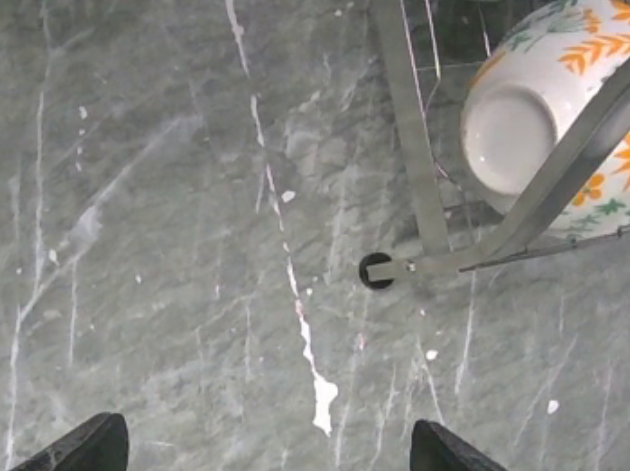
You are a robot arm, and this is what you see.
Operator: If this photo were placed immediately to the left of another photo, would the white bowl at x=556, y=56 be closer to the join than to this photo's outer edge?
Robot: Yes.
Operator: Which direction, left or right, would you tug the dish rack at x=437, y=38 to get it farther from the middle of the image?
Robot: Right.
Operator: Where should a highlight box go to cover the dish rack at x=437, y=38, right or left?
Robot: Right.
